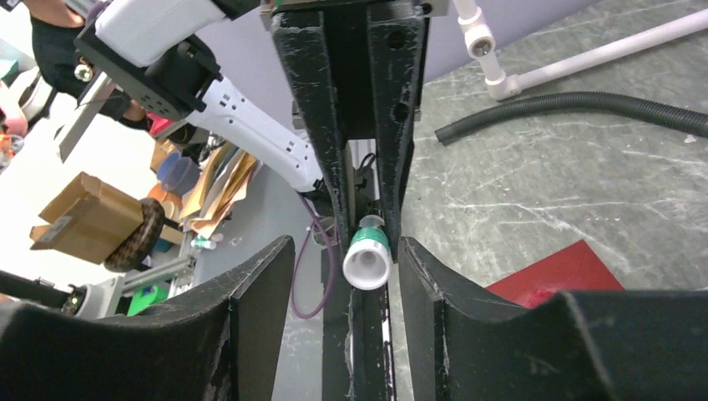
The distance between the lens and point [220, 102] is 45cm.
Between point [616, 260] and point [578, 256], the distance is 4cm.
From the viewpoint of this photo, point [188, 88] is 42cm away.
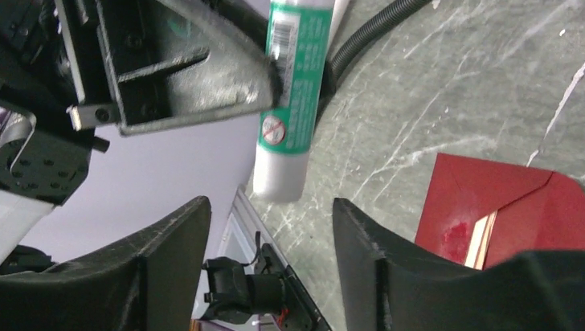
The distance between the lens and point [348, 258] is 11cm.
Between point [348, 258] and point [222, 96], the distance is 7cm.
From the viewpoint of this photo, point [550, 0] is 31cm away.
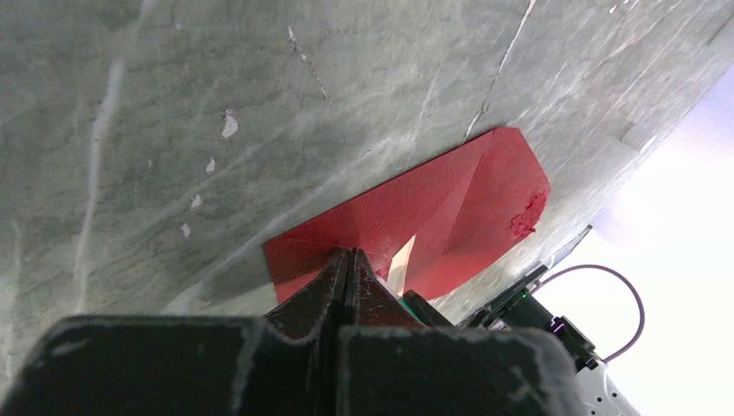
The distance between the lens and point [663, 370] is 71cm.
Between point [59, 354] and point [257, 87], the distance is 6cm.
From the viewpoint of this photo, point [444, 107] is 13cm away.
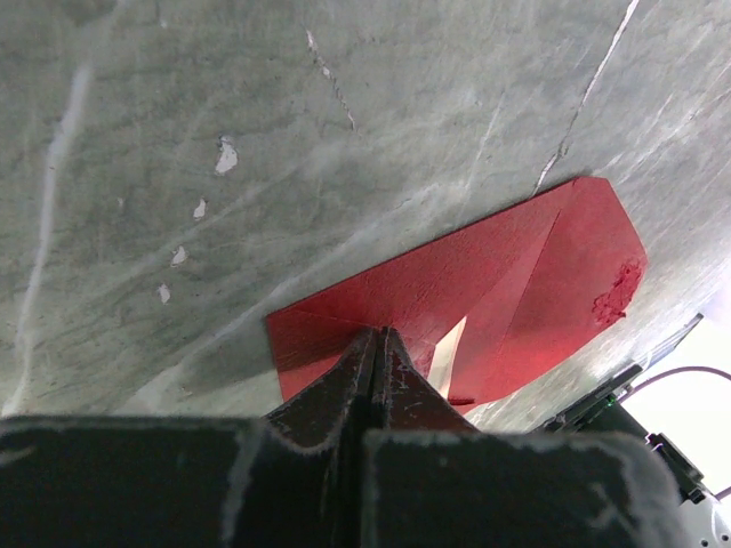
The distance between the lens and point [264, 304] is 12cm.
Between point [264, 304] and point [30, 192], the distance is 5cm.
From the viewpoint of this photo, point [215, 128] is 8cm away.
